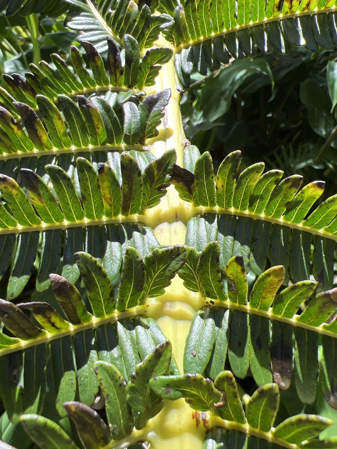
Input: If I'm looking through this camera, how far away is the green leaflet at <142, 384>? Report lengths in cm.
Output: 23.9 centimetres
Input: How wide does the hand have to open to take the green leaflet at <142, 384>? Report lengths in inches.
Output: 0.7 inches
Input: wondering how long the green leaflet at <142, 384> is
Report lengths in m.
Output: 0.047 metres
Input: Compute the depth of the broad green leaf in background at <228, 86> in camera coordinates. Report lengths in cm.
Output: 49.8 centimetres
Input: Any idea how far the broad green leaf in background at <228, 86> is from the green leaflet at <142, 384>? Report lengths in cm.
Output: 35.0 centimetres
